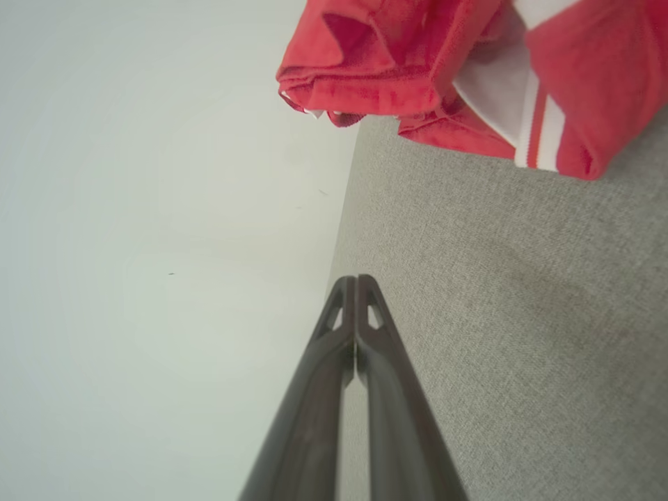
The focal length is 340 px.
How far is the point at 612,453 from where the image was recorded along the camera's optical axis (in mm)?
98

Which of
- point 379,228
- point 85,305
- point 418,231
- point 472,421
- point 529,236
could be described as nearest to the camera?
point 529,236

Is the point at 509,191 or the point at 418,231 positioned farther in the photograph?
the point at 418,231

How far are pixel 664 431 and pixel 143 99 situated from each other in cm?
56.7

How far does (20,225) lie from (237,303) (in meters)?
0.31

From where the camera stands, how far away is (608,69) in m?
0.07

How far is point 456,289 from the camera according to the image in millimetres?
177

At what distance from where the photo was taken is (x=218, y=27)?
440 millimetres

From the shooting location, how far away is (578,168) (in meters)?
0.10

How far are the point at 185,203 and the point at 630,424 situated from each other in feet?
1.77

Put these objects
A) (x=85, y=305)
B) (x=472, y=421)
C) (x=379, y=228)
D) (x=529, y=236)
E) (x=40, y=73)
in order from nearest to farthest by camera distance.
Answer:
(x=529, y=236) → (x=472, y=421) → (x=379, y=228) → (x=40, y=73) → (x=85, y=305)

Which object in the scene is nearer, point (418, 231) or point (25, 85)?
point (418, 231)

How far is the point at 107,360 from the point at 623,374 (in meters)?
0.67

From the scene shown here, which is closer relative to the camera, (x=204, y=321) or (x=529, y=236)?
(x=529, y=236)

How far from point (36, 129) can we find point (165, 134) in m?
0.16

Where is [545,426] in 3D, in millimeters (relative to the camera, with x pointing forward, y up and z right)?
(121, -67, 80)

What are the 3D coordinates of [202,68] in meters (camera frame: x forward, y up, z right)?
(0.457, 0.239, -0.172)

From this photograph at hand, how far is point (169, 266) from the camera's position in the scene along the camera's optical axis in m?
0.54

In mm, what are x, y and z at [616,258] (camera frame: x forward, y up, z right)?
(100, -3, 91)

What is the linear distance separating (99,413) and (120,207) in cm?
35.5

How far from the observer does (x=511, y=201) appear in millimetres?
143

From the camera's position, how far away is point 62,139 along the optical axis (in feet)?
1.54

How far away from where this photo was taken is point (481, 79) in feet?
0.37
